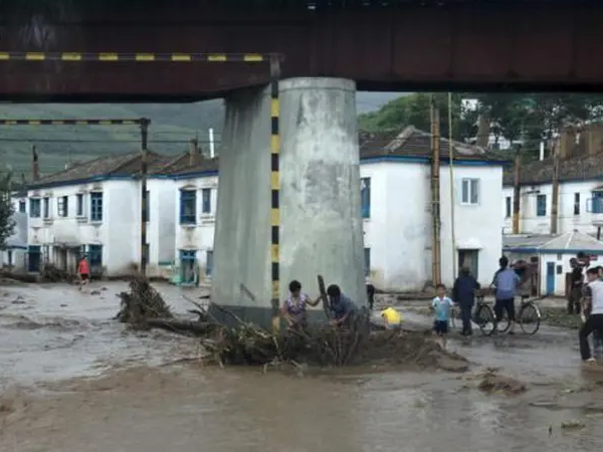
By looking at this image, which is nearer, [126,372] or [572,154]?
[126,372]

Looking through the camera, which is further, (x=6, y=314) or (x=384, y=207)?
(x=384, y=207)

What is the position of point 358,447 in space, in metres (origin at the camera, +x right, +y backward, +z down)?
(0.54, -9.58, 2.09)

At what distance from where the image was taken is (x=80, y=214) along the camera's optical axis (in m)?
66.0

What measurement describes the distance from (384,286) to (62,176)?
34.1 metres

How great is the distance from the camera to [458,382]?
45.7ft

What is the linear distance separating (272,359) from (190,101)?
5697mm

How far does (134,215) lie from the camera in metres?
63.0

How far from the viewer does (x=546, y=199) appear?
2242 inches

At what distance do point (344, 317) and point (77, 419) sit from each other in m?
5.48

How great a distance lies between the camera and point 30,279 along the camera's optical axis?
194 feet

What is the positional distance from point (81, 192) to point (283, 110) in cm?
4994

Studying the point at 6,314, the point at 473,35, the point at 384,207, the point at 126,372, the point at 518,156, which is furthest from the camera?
the point at 518,156

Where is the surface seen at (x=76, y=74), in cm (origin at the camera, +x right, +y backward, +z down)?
(-396, -1782, -266)

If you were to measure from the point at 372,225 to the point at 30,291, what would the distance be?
620 inches

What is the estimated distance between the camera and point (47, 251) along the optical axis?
232 ft

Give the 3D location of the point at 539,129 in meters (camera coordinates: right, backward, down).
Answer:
(17.73, -75.80, -7.23)

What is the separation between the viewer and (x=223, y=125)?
1966cm

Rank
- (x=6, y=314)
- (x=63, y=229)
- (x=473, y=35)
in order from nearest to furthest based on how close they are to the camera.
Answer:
1. (x=473, y=35)
2. (x=6, y=314)
3. (x=63, y=229)

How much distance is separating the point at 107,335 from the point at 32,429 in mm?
11769

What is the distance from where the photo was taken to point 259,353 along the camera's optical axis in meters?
15.3

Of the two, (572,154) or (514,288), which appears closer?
(514,288)

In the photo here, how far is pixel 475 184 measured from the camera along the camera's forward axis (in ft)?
155
